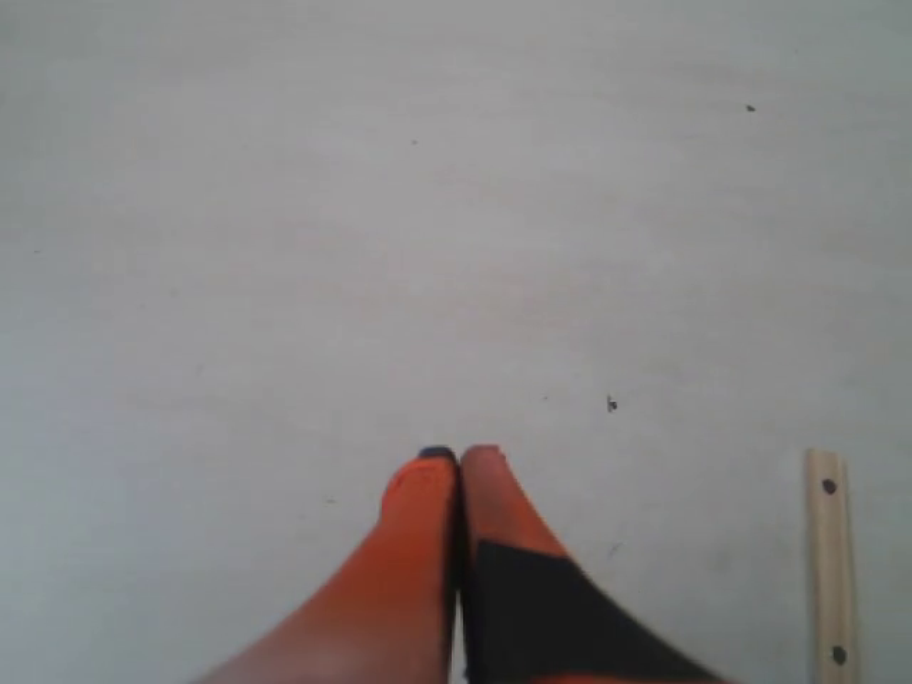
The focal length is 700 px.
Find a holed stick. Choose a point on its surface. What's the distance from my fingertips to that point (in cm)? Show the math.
Where the fingertips would meet: at (463, 497), depth ≈ 12.0 cm
Holed stick: at (831, 562), depth ≈ 33.2 cm
Forward = object depth - fingertip depth = 33.2 - 12.0 = 21.2 cm
Right of the fingertips ≈ 17.5 cm
Down from the fingertips ≈ 8.6 cm
Straight-line distance = sqrt(forward^2 + right^2 + down^2) = sqrt(21.2^2 + 17.5^2 + 8.6^2) = 28.8 cm
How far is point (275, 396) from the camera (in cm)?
32.2
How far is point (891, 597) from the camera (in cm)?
33.5
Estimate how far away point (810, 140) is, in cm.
46.0
